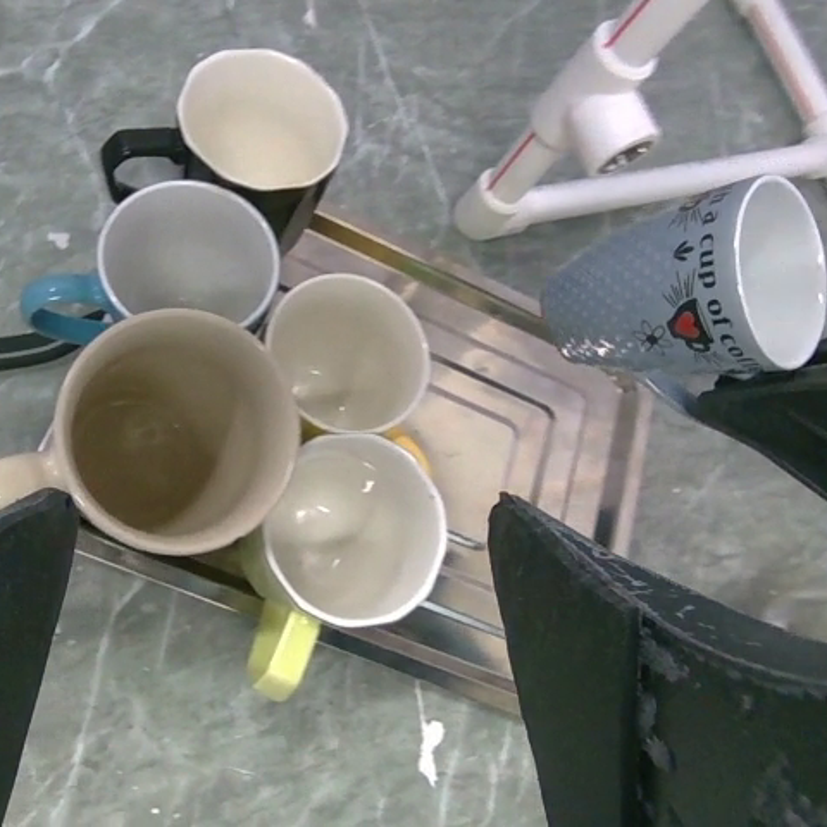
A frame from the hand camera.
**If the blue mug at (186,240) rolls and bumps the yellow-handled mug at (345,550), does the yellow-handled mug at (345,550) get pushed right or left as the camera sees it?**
right

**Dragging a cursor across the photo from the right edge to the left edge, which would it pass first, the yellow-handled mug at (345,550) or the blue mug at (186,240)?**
the yellow-handled mug

